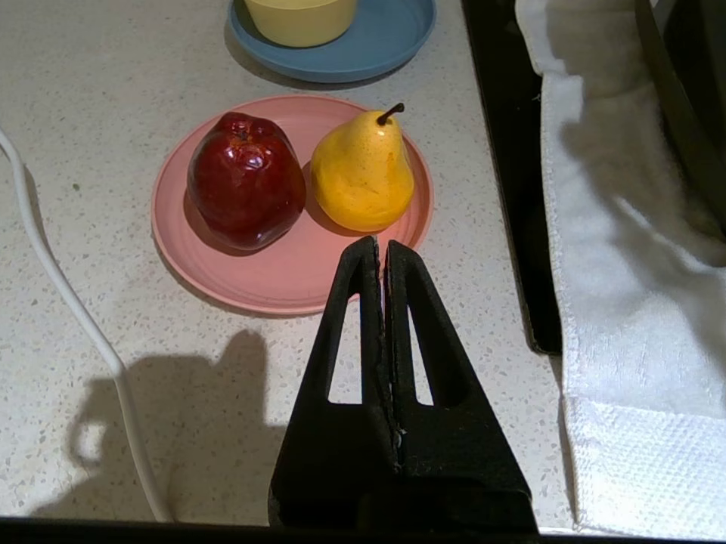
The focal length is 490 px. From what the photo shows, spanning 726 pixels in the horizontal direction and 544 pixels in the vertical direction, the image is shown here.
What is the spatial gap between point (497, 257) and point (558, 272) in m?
0.04

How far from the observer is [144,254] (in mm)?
344

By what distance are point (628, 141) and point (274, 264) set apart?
0.31m

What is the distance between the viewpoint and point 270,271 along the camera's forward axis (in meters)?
0.34

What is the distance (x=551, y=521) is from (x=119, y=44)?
21.22 inches

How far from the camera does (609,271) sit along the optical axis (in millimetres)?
355

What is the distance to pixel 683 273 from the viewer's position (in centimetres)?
35.5

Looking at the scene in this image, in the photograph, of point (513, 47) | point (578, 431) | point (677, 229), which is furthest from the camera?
point (513, 47)

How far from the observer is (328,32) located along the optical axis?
0.46m

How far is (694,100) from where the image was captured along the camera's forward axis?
1.162ft

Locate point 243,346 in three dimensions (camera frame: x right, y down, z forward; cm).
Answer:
(-7.8, 4.9, 31.4)

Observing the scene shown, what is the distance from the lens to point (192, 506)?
0.862 ft

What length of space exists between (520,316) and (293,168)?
18.2 centimetres

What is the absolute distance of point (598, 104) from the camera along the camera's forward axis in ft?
1.44

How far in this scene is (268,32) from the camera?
1.497ft

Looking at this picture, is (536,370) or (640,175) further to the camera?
(640,175)

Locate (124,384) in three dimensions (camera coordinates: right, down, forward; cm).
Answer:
(-15.0, 7.1, 29.4)

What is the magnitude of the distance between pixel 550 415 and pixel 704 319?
0.409 feet

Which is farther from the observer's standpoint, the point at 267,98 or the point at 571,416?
the point at 267,98

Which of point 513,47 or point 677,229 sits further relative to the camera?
point 513,47

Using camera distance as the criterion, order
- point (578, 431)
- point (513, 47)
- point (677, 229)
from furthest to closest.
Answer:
point (513, 47) > point (677, 229) > point (578, 431)

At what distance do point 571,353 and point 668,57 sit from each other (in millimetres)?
232

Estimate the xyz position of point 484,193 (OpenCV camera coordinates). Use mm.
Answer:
(96, -63, 397)
